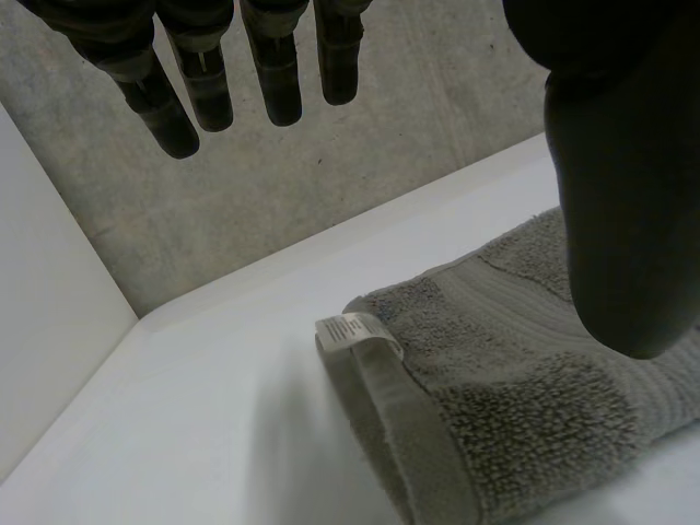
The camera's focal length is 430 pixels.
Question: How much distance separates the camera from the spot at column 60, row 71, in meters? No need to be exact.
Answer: That's 0.57 m.

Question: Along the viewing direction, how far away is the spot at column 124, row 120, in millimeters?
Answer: 595 mm, roughly.

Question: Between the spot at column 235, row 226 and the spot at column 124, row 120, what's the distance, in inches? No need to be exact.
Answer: Estimated: 8 in.

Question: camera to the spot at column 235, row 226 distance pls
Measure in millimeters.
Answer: About 654 mm from the camera.

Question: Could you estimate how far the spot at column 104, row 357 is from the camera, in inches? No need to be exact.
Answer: Its depth is about 21 in.

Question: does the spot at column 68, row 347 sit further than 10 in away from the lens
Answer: yes

